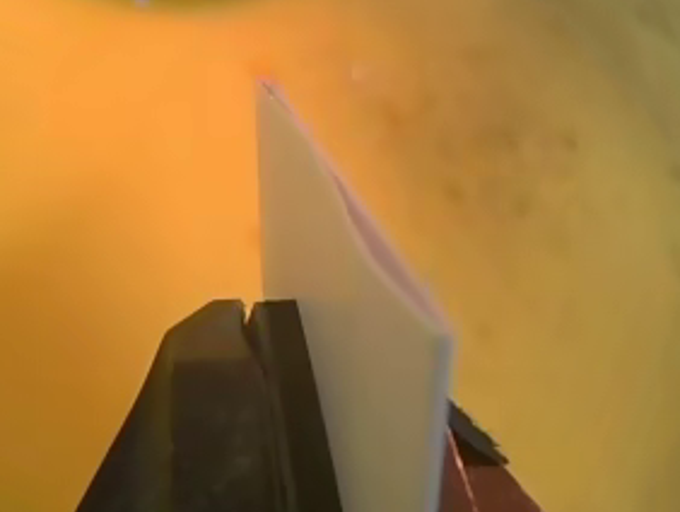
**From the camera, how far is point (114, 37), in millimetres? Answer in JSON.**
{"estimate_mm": 163}

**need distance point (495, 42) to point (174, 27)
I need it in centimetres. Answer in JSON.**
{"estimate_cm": 11.3}

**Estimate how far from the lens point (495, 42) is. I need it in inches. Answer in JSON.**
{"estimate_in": 10.3}

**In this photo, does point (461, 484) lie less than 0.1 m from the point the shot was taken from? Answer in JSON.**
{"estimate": true}

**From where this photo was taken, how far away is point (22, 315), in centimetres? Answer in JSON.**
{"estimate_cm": 12.5}

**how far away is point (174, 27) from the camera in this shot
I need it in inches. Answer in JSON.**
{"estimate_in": 6.9}

